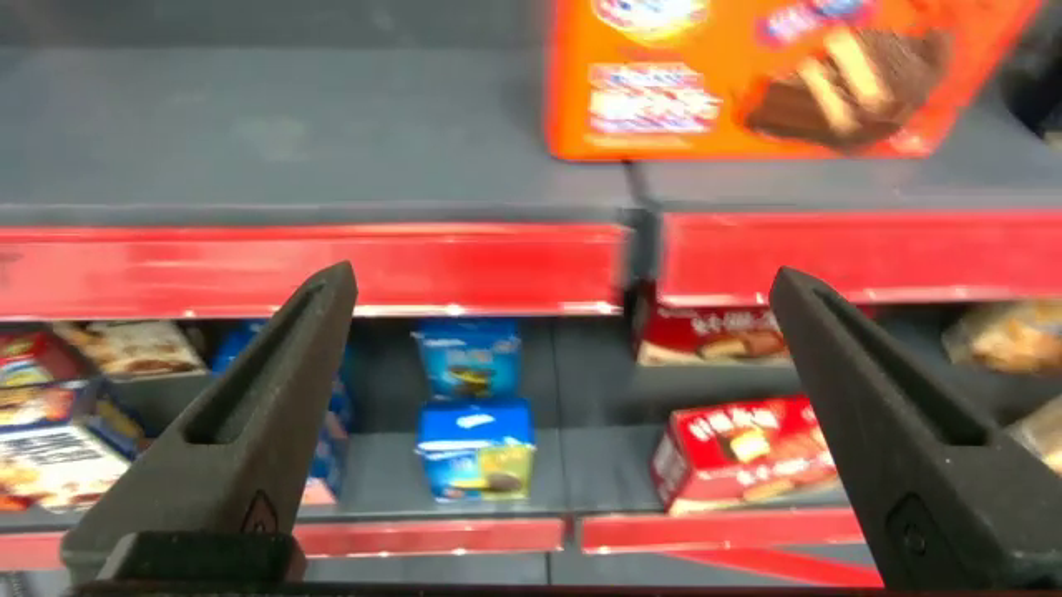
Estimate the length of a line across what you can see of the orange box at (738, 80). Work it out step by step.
Real span: about 18.2 cm
Edges: (550, 80), (983, 80)
Apparent span = 983 - 550 = 433 px
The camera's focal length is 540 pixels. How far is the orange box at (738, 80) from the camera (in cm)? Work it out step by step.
Distance from the camera = focal length * real span / apparent span = 540 * 18.2 / 433 = 22.7 cm
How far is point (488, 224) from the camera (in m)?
0.23
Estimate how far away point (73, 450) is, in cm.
47.1
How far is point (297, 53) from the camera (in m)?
0.31
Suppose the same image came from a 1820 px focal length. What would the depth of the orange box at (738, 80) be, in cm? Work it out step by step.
Distance from the camera = focal length * real span / apparent span = 1820 * 18.2 / 433 = 76.5 cm
